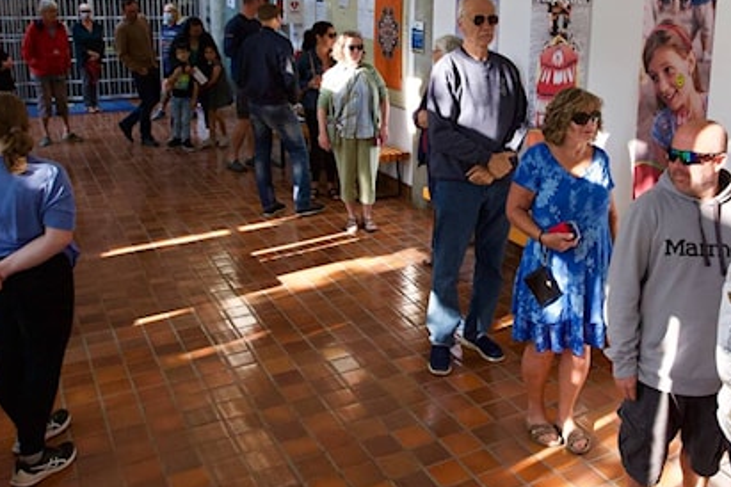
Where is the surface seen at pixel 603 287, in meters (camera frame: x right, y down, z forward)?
(1.02, 0.18, 3.27)

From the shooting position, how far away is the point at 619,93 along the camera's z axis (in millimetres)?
4677

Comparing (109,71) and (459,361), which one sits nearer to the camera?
(459,361)

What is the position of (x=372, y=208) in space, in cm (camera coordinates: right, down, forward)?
(10, -32, 703)

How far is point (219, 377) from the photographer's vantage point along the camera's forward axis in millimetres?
4268

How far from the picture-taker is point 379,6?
7.66 meters

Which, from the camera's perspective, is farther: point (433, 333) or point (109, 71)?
point (109, 71)

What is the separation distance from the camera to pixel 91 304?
17.1 ft

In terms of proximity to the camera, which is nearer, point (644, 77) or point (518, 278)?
point (518, 278)

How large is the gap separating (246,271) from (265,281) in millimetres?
262

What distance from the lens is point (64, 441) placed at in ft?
12.2

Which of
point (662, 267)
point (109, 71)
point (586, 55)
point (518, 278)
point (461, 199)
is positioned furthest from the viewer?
point (109, 71)

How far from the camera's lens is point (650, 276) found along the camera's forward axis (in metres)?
2.39

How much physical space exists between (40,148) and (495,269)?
695 cm

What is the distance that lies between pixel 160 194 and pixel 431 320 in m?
4.10

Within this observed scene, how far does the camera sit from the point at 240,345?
459cm

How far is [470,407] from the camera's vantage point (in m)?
3.88

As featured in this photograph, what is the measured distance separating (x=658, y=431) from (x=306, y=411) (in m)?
1.84

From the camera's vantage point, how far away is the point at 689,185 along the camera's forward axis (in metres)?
2.28

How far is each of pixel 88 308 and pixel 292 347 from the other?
142cm

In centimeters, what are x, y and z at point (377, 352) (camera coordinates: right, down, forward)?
(10, 59, 445)

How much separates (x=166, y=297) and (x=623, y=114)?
3101mm

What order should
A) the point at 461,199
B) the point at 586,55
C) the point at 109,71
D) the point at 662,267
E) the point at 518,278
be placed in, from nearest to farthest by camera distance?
the point at 662,267 → the point at 518,278 → the point at 461,199 → the point at 586,55 → the point at 109,71
